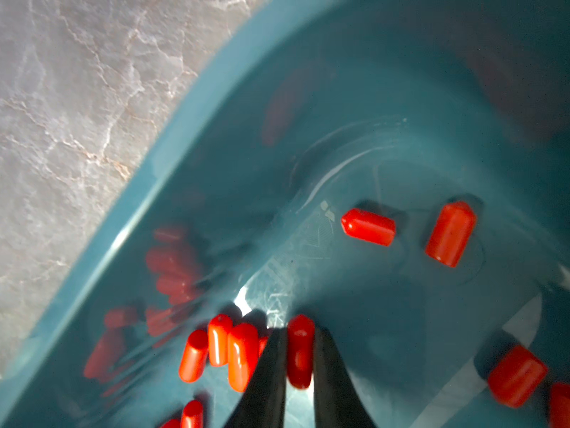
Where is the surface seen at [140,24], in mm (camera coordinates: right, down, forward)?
(-68, -83, 115)

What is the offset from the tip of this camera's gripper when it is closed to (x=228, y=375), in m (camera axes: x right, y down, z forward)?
(-0.029, 0.014, 0.007)

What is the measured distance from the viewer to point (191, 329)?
106 millimetres

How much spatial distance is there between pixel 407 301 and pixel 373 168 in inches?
1.87

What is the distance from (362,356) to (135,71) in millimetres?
156

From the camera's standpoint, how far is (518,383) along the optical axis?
0.244 ft

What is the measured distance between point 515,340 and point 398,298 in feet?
0.13

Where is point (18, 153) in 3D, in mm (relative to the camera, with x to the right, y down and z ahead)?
(-150, -32, 143)

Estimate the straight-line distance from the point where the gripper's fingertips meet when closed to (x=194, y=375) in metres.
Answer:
0.05

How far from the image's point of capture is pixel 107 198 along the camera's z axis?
0.416 ft

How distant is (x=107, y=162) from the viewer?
125 millimetres

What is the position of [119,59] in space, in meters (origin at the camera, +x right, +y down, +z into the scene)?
(-0.080, -0.070, 0.119)

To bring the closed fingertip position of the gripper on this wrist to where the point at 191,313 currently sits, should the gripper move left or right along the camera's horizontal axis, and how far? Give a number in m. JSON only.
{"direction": "left", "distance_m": 0.043}

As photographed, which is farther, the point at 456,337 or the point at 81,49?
the point at 81,49

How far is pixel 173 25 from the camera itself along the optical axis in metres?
0.11

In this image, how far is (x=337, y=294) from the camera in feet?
0.31

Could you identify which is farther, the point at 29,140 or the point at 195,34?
the point at 29,140

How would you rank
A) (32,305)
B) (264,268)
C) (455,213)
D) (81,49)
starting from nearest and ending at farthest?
(455,213) < (264,268) < (81,49) < (32,305)

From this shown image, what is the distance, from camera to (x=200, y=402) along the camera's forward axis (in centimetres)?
11.6

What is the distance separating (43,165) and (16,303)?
3.16 inches

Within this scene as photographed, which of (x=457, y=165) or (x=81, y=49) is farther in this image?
(x=81, y=49)

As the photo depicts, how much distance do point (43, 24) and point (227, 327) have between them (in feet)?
0.57

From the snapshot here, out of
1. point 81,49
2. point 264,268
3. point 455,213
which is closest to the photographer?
point 455,213

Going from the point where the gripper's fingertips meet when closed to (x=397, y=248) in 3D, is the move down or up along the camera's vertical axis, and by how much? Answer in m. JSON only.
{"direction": "up", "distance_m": 0.037}

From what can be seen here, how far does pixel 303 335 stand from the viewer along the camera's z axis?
0.300ft

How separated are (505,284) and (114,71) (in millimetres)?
186

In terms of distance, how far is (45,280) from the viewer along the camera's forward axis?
0.472ft
